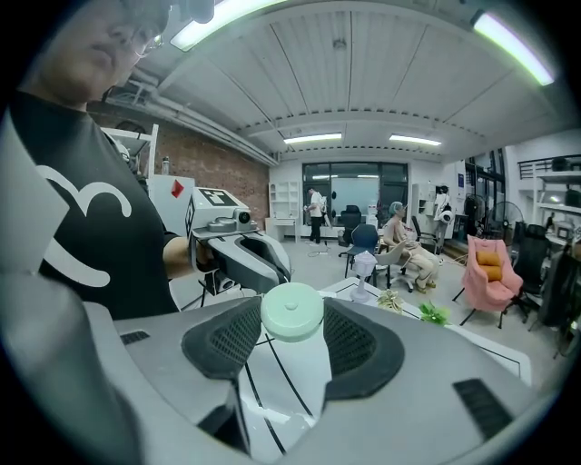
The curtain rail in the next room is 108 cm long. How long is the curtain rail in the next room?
The curtain rail in the next room is 108 cm long.
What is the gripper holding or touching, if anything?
A round pale green object.
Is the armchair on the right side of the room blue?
No, it's pink.
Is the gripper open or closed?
The gripper is partly open, with its jaws closed around an object.
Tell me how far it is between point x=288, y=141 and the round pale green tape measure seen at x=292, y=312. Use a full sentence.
In the real scene, point x=288, y=141 and the round pale green tape measure seen at x=292, y=312 are separated by 3.37 m, point to point.
